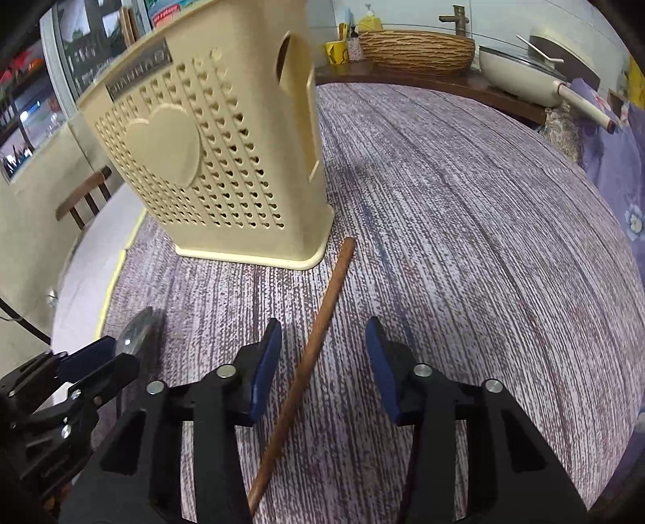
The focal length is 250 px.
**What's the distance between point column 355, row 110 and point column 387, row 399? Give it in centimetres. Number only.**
37.2

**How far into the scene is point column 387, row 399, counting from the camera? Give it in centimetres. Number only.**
7.3

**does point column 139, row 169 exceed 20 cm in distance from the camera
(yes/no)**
no

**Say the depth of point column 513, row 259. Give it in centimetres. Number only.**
13.6

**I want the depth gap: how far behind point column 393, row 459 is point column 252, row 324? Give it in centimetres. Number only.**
5.6

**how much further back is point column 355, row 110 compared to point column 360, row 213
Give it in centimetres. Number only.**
14.1

